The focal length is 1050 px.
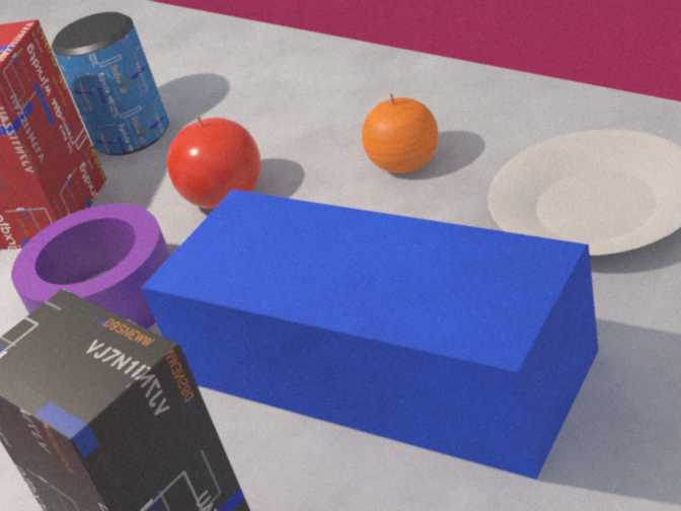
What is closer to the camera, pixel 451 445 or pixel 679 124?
pixel 451 445

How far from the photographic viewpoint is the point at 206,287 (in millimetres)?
634

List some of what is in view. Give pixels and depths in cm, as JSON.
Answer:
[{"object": "can", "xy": [110, 82], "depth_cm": 90.8}, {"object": "plate", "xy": [599, 190], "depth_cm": 75.7}, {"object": "box", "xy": [12, 130], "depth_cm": 79.2}]

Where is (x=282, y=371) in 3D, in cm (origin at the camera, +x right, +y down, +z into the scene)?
(-3.5, 7.0, 63.1)

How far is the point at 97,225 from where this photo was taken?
0.794 m

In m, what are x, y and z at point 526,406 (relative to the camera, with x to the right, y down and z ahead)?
(0.095, 0.077, 0.542)

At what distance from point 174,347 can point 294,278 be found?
0.150 metres

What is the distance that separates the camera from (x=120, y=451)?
473mm

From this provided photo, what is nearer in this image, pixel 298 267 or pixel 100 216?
pixel 298 267

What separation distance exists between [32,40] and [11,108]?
68 mm

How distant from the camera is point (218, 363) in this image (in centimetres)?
66.2

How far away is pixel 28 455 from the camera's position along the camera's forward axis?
1.684 ft

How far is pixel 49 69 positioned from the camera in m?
0.846

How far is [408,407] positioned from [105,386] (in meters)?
0.188

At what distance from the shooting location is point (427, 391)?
22.55 inches

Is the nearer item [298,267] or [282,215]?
[298,267]

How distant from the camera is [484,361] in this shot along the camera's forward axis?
0.535 meters

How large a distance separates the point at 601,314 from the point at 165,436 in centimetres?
30.3
